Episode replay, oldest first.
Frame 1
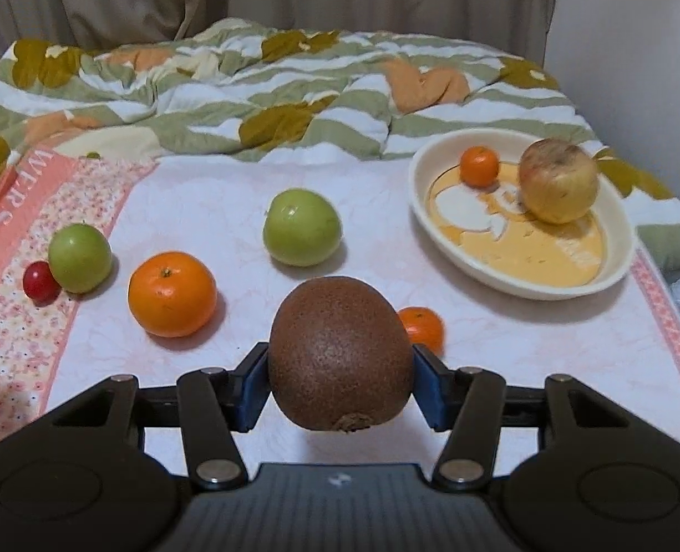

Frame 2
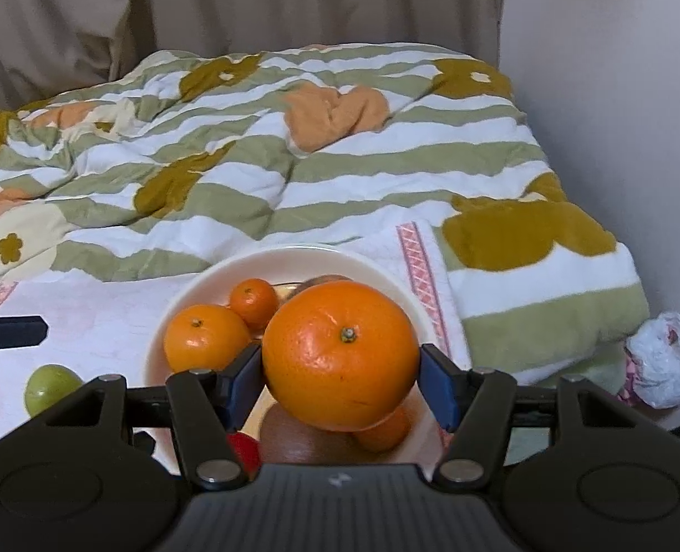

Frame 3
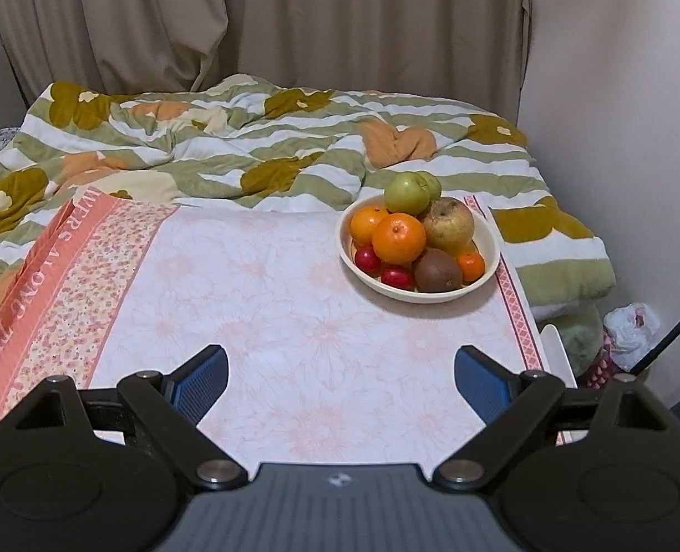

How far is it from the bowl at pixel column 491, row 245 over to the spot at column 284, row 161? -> The bowl at pixel column 491, row 245 and the spot at column 284, row 161 are 66.7 cm apart.
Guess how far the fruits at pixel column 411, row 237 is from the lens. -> Relative to the camera, the fruits at pixel column 411, row 237 sits at a depth of 43.7 cm.
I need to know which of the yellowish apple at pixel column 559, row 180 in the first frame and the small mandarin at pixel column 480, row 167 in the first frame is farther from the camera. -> In terms of distance to the camera, between the yellowish apple at pixel column 559, row 180 in the first frame and the small mandarin at pixel column 480, row 167 in the first frame the larger belongs to the small mandarin.
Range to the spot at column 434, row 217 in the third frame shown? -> The spot at column 434, row 217 in the third frame shown is at a depth of 47.9 cm.
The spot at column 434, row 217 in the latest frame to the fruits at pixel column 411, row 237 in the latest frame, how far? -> The fruits at pixel column 411, row 237 in the latest frame lies at a distance from the spot at column 434, row 217 in the latest frame of about 6.1 cm.
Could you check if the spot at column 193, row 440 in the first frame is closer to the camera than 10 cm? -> yes
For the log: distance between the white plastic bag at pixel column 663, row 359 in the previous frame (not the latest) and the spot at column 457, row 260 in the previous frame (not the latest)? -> The actual distance between the white plastic bag at pixel column 663, row 359 in the previous frame (not the latest) and the spot at column 457, row 260 in the previous frame (not the latest) is close to 41.6 cm.
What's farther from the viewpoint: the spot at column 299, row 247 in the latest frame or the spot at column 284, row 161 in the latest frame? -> Comparing how far the spot at column 299, row 247 in the latest frame and the spot at column 284, row 161 in the latest frame are from the camera, the farther is the spot at column 284, row 161 in the latest frame.
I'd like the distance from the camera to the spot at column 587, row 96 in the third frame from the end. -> The spot at column 587, row 96 in the third frame from the end is at a depth of 98.0 cm.
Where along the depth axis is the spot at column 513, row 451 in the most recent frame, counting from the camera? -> The spot at column 513, row 451 in the most recent frame sits 6.3 cm from the camera.
